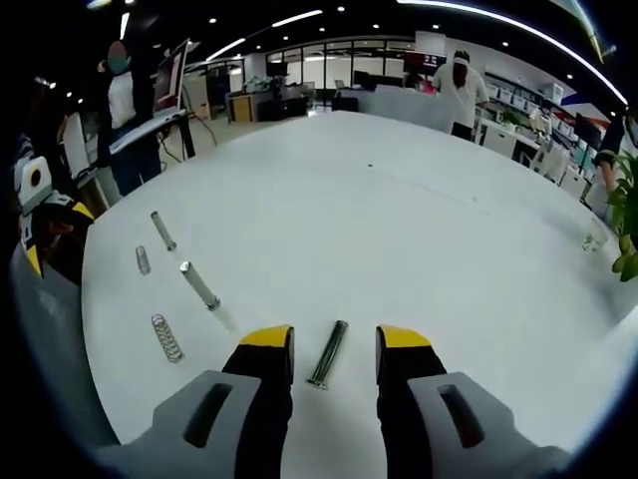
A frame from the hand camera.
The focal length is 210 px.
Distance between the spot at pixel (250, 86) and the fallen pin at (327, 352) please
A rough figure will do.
~5407 millimeters.
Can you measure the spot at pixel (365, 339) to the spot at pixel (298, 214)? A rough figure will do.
~190 millimeters.
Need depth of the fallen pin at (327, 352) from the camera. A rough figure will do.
~146 millimeters.
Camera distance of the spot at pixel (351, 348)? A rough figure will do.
~152 millimeters.
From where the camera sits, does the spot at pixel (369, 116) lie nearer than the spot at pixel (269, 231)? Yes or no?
No.
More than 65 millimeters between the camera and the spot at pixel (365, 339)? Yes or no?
Yes.
